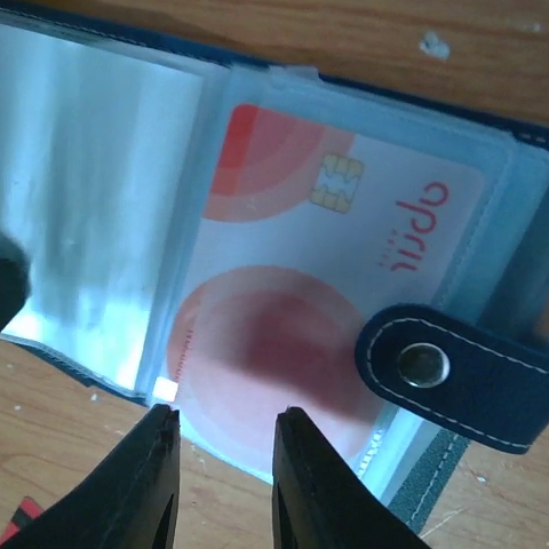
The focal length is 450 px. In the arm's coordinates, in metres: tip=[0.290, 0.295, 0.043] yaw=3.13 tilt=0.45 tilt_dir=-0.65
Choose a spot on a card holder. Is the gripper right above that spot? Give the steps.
Card holder: pixel (104, 308)
Where the gripper would land: (256, 389)
Error right in the picture ≈ -0.048 m
Error up in the picture ≈ 0.014 m
Picture right, in the arm's axes = (cos(yaw), sin(yaw)) = (cos(3.13), sin(3.13)) = (-1.000, 0.012)
Picture up, in the arm's axes = (-sin(yaw), cos(yaw)) = (-0.012, -1.000)
Move = error right * picture right + error up * picture up = -0.048 * (-1.000, 0.012) + 0.014 * (-0.012, -1.000) = (0.048, -0.015) m
Goal = tip + move = (0.290, 0.295) + (0.048, -0.015) = (0.338, 0.280) m
Length of the move = sqrt(0.048^2 + (-0.015)^2) = 0.050 m
Lined up (within 0.02 m)? 0.050 >= 0.02, so no
